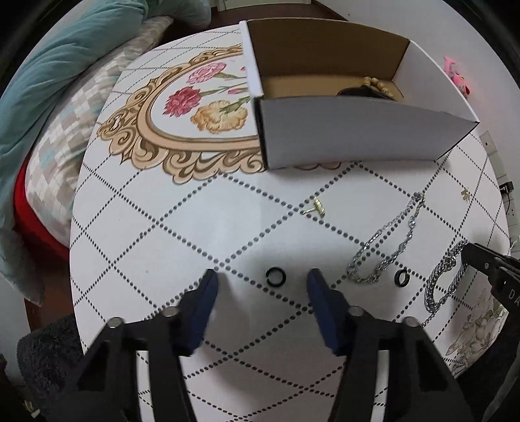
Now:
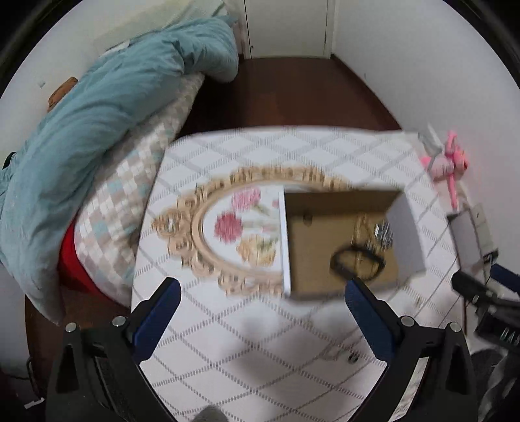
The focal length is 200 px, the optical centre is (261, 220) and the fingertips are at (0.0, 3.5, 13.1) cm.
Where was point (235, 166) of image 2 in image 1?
[197, 54]
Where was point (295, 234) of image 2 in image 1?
[273, 85]
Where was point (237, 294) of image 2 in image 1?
[189, 176]
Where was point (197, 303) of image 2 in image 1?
[134, 205]
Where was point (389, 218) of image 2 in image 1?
[400, 85]
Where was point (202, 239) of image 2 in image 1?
[149, 123]
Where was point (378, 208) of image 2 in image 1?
[384, 77]
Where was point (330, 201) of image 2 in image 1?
[317, 40]
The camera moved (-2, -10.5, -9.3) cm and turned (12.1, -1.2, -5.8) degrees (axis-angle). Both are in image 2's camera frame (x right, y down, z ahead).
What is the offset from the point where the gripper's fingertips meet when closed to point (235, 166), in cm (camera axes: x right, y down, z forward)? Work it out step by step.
In image 1: (197, 54)
Lens distortion: too large to triangulate
Depth ≈ 33.8 cm
Right of the camera ≈ -4.5 cm
Down from the camera ≈ -9.4 cm
From the fingertips = (right, down, depth) - fingertips = (-4.5, -9.4, 33.8) - (0.0, 3.5, 13.1) = (-4.5, -12.9, 20.7) cm
Between the fingers? no
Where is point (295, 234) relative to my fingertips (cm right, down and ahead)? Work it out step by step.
In image 1: (273, 85)
Lens distortion: too large to triangulate
Depth ≈ 27.6 cm
Right of the camera = (x - centre x) · depth / focal length = (295 - 261) · 27.6 / 200 = 4.7 cm
Down from the camera = (y - centre y) · depth / focal length = (234 - 220) · 27.6 / 200 = 1.9 cm
From the fingertips = (right, down, depth) - fingertips = (4.7, 1.9, 27.6) - (0.0, 3.5, 13.1) = (4.7, -1.6, 14.5) cm
Between the fingers? no
